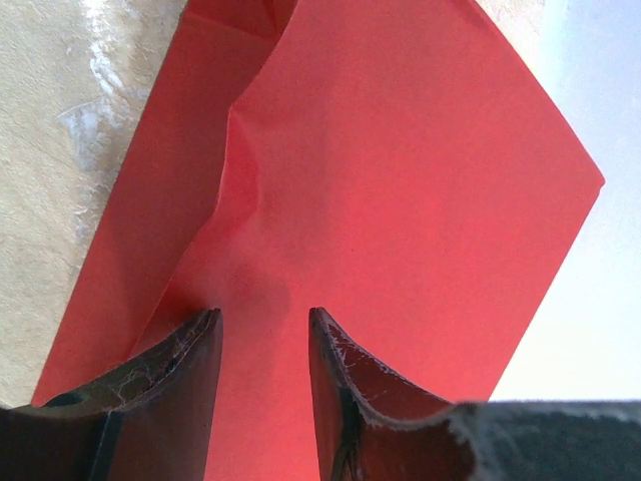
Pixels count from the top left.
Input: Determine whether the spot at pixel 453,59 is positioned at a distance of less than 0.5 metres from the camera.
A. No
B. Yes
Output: B
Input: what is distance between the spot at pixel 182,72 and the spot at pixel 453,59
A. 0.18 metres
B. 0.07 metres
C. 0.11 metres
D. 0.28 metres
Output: C
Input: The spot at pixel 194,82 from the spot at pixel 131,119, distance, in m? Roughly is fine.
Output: 0.03 metres
